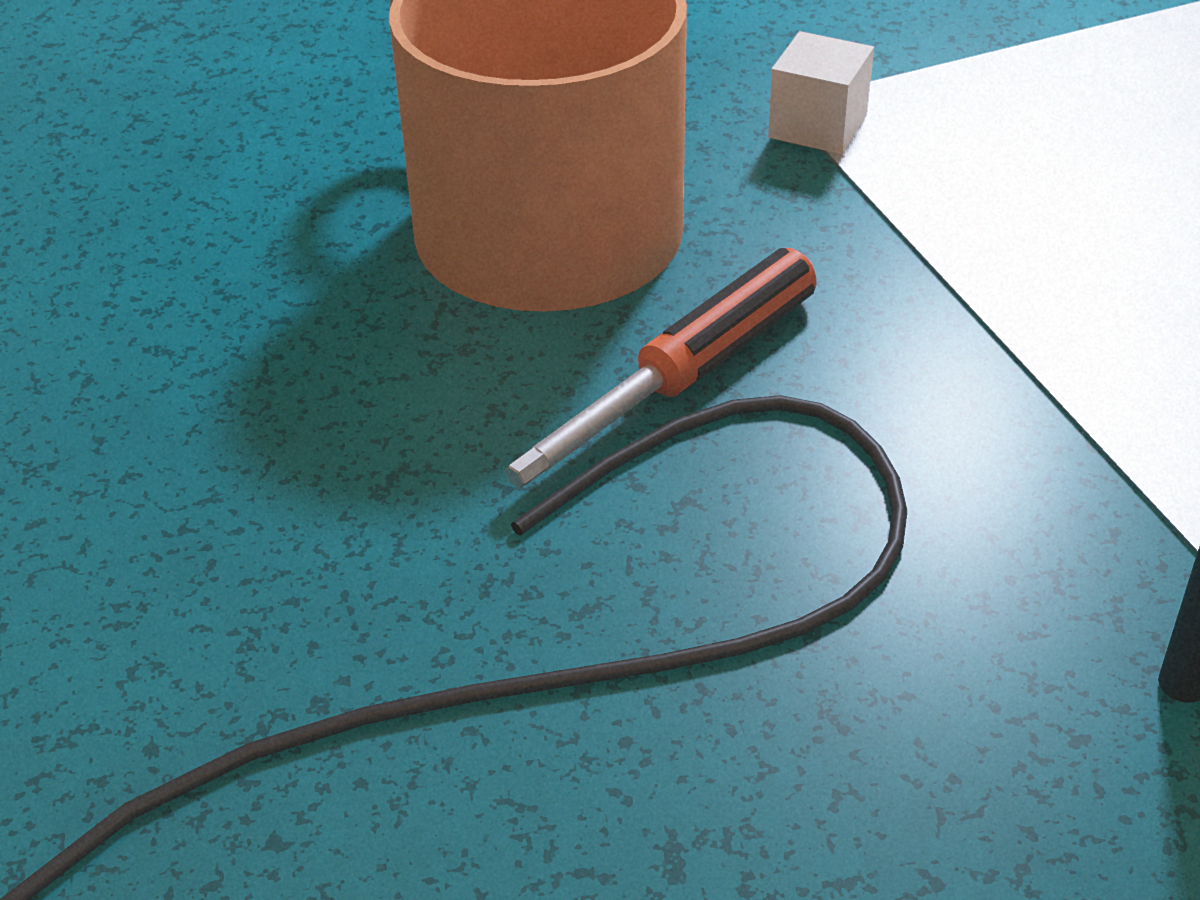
Farther one, the point at x=764, y=742 or the point at x=419, y=138?
point at x=419, y=138
Farther one, the screwdriver at x=685, y=352 or the cube at x=820, y=92?
cube
From where this photo was taken, how far away is the point at x=680, y=381 (m)? Roughly is fine.
0.50
What is the distance between the camera and the point at x=489, y=269 (m)? Roughly is fine.
0.53
